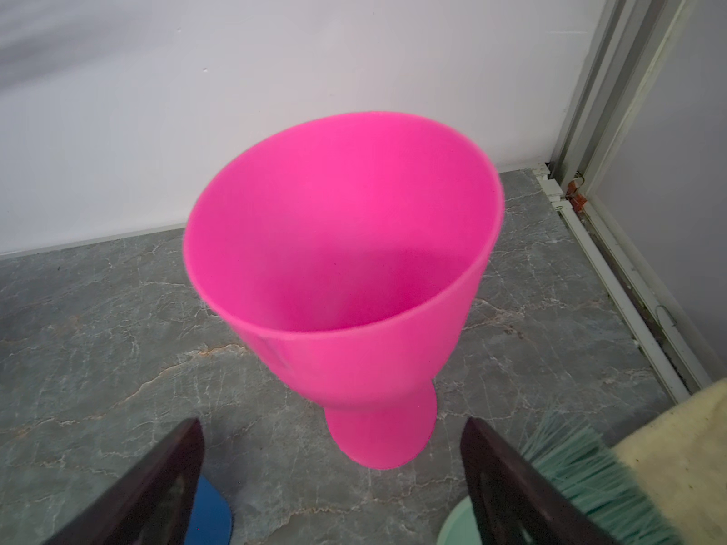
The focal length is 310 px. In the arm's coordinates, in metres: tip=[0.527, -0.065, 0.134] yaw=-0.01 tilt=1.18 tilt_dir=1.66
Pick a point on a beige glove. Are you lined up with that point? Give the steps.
Beige glove: at (692, 448)
Going straight down, the gripper lands at: (376, 490)
Gap right in the image: about 0.162 m
Gap up in the image: about 0.013 m
Image right, in the arm's axes = (cos(yaw), sin(yaw)) = (cos(-0.01), sin(-0.01)) = (1.000, -0.010)
Image up, in the arm's axes = (-sin(yaw), cos(yaw)) = (0.010, 1.000)
Move = gap right * image right + gap up * image up = 0.162 * (1.000, -0.010) + 0.013 * (0.010, 1.000) = (0.162, 0.011) m
New position = tip + move = (0.527, -0.065) + (0.162, 0.011) = (0.689, -0.054) m
Distance to move = sqrt(0.162^2 + 0.011^2) = 0.162 m
Lined up (within 0.02 m)? 0.162 >= 0.02, so no
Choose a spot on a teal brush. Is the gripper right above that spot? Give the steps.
Teal brush: at (589, 471)
Going straight down, the gripper lands at: (376, 490)
Gap right in the image: about 0.108 m
Gap up in the image: about 0.004 m
Image right, in the arm's axes = (cos(yaw), sin(yaw)) = (cos(-0.01), sin(-0.01)) = (1.000, -0.010)
Image up, in the arm's axes = (-sin(yaw), cos(yaw)) = (0.010, 1.000)
Move = gap right * image right + gap up * image up = 0.108 * (1.000, -0.010) + 0.004 * (0.010, 1.000) = (0.108, 0.003) m
New position = tip + move = (0.527, -0.065) + (0.108, 0.003) = (0.635, -0.062) m
Distance to move = sqrt(0.108^2 + 0.003^2) = 0.108 m
Lined up (within 0.02 m)? 0.108 >= 0.02, so no
